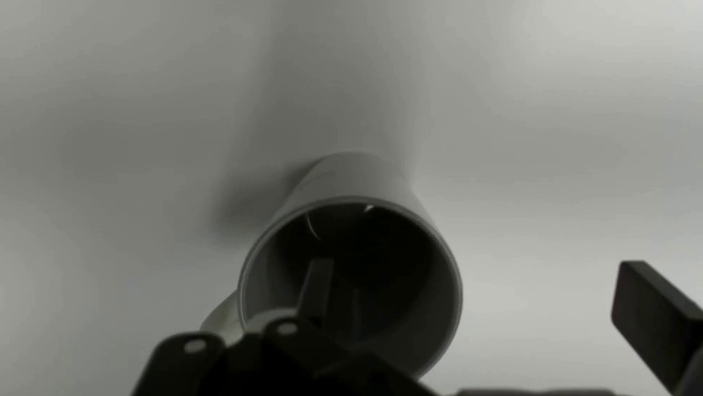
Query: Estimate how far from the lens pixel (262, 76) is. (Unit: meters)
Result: roughly 0.286 meters
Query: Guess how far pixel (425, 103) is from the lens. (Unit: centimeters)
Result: roughly 28.9 centimeters
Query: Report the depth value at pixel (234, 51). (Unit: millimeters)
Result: roughly 282 millimeters
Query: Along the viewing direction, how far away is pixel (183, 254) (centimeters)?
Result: roughly 31.6 centimeters
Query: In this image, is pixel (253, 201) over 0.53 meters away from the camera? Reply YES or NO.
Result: NO
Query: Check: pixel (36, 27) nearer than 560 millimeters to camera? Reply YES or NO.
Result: YES
